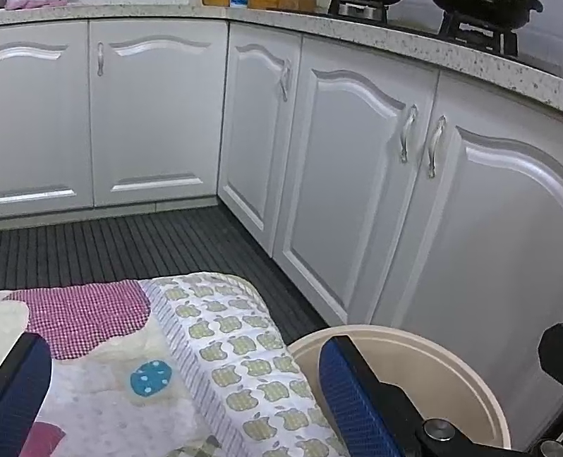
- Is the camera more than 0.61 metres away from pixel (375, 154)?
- yes
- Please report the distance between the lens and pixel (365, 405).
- I'd say 0.090 metres.
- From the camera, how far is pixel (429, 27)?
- Roughly 1.296 metres from the viewpoint.
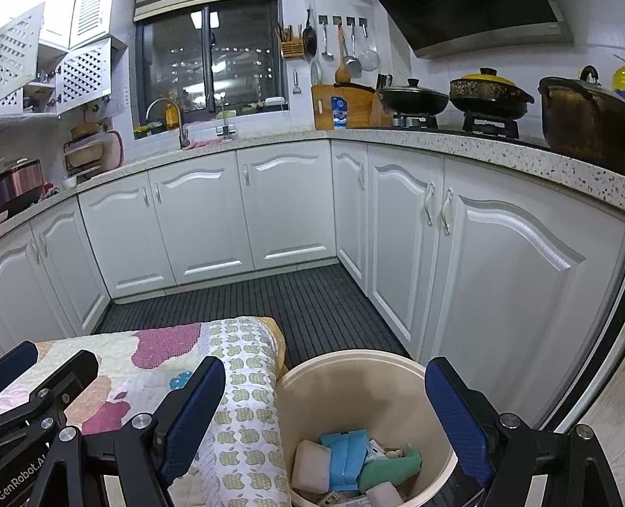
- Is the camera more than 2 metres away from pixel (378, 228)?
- no
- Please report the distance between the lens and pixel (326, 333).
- I'd say 1.137 metres.
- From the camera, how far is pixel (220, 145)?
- Roughly 1.275 metres from the viewpoint.
